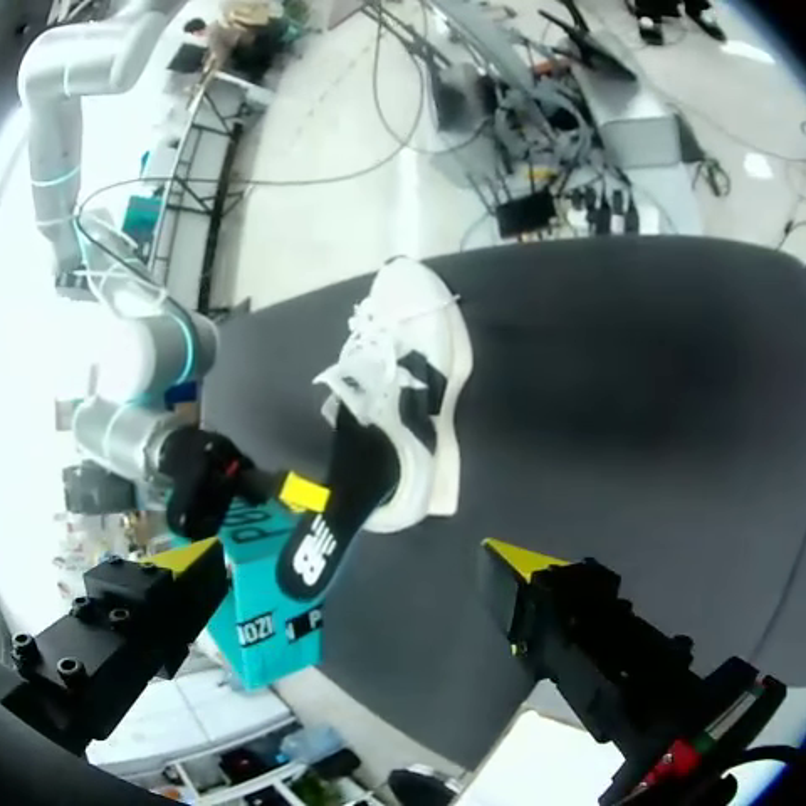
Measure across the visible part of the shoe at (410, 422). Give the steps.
Real span ≈ 24.9 cm
Edges: (371, 290), (438, 514)
Span in pixels = √((438 − 371)² + (514 − 290)²) = 234 px
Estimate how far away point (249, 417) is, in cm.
73.0
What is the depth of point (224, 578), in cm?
10.4
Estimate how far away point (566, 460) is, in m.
0.277
